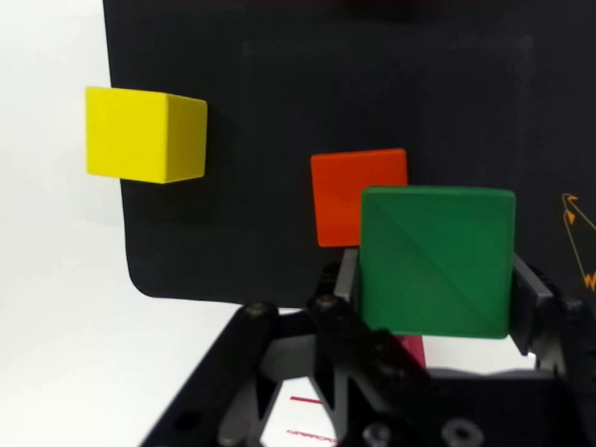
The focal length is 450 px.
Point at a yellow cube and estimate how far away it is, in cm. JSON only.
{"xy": [126, 133], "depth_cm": 25.0}
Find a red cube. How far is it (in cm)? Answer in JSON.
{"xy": [339, 198], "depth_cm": 24.0}
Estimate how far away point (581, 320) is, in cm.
11.5
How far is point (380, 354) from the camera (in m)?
0.10
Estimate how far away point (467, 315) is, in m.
0.15
